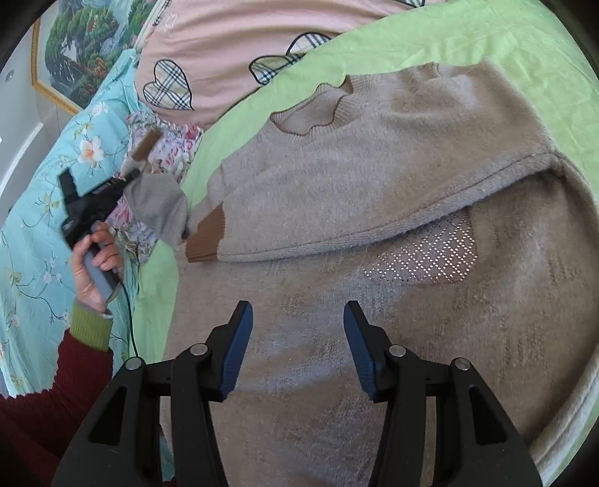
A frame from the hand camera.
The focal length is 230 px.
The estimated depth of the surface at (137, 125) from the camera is 526 mm.
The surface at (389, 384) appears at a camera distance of 64 mm.
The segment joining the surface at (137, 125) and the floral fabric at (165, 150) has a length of 156 mm.
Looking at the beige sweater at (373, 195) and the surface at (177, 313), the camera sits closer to the beige sweater at (373, 195).
